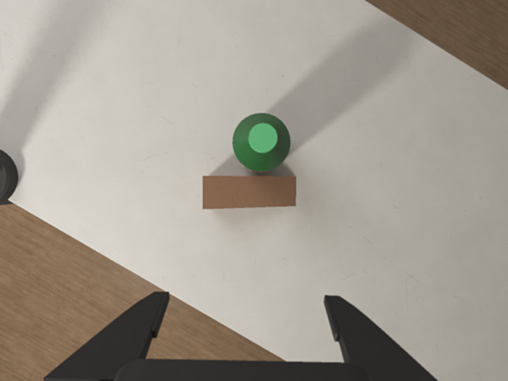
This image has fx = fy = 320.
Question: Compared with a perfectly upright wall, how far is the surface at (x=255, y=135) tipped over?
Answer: 90 deg

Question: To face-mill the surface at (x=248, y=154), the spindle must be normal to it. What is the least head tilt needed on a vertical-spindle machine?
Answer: 53 deg

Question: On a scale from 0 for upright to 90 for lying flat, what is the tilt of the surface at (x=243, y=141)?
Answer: 37 deg

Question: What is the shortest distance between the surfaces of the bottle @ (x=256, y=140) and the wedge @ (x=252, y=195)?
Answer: 0.5 cm

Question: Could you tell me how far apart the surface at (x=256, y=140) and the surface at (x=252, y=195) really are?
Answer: 13.5 cm

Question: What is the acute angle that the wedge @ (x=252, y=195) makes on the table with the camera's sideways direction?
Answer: 0 deg

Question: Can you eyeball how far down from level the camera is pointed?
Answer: 88 deg

